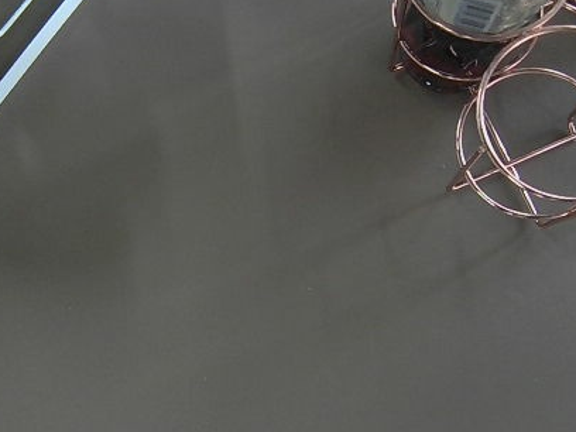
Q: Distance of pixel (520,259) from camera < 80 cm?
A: Yep.
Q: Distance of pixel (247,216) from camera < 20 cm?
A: Nope.
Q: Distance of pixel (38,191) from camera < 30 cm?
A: Nope.
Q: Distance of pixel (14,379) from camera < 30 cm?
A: Nope.
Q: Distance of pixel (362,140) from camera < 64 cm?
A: Yep.
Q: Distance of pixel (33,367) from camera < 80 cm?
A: Yep.
